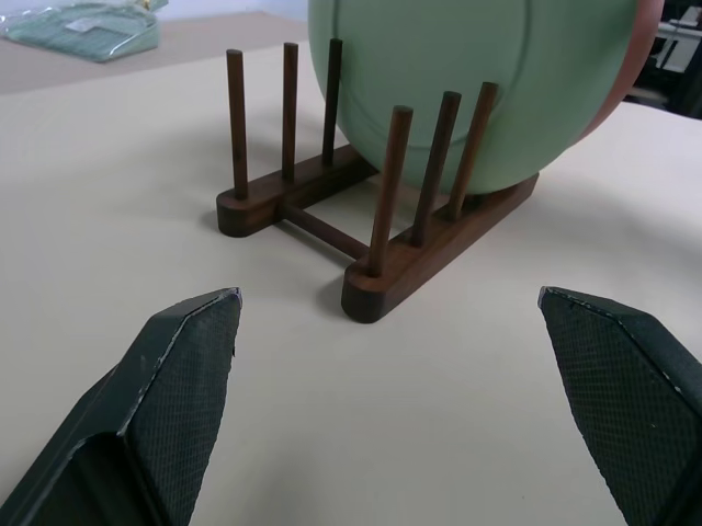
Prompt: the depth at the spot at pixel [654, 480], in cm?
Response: about 6.5 centimeters

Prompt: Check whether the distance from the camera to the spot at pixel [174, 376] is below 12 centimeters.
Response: yes

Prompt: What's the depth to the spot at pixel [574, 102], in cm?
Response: about 20.6 centimeters

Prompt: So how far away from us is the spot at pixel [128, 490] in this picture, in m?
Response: about 0.059 meters

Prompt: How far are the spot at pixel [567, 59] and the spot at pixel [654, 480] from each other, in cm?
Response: about 18.9 centimeters

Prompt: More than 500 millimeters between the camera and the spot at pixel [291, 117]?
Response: no

